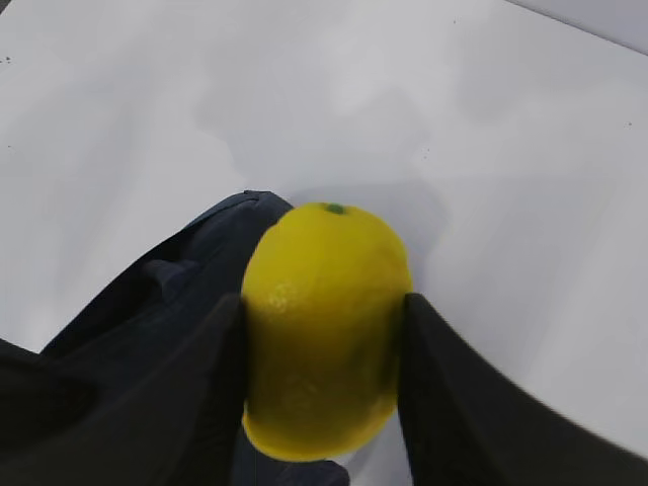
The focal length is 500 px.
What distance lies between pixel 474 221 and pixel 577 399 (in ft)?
0.487

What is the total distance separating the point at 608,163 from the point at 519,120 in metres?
0.075

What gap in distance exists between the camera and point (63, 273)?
1.484ft

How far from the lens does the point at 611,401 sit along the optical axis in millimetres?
357

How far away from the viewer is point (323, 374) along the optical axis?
11.6 centimetres

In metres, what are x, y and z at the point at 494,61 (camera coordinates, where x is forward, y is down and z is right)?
(0.431, -0.141, 0.145)

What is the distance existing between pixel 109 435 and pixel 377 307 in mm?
66

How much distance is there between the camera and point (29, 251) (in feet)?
1.520

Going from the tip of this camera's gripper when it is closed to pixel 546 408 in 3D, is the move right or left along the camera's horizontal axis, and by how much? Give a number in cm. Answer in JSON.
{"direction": "right", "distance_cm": 3.4}

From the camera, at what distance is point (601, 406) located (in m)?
0.358

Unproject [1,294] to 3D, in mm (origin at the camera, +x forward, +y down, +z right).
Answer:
(457, 63, -296)

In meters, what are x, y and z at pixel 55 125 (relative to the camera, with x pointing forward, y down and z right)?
(0.492, -0.098, -0.266)

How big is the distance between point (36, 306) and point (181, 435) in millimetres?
453

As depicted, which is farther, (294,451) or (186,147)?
(186,147)

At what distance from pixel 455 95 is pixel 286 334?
0.363 m

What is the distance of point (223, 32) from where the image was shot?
48.7 cm

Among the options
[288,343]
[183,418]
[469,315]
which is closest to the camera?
[183,418]

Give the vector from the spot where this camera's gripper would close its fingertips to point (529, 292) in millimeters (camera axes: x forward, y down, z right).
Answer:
(262, 26, 157)

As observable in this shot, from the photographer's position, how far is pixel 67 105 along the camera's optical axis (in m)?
0.496

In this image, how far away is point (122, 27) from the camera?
0.507 m

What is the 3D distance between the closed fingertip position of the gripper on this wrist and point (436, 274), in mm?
291

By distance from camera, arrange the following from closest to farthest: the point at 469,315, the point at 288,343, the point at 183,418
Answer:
the point at 183,418, the point at 288,343, the point at 469,315

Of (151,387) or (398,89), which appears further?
(398,89)

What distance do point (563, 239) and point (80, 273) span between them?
1.347 ft

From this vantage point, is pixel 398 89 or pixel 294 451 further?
pixel 398 89

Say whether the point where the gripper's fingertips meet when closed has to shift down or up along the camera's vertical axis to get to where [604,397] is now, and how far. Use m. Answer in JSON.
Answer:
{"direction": "down", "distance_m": 0.098}

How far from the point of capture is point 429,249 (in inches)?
15.86
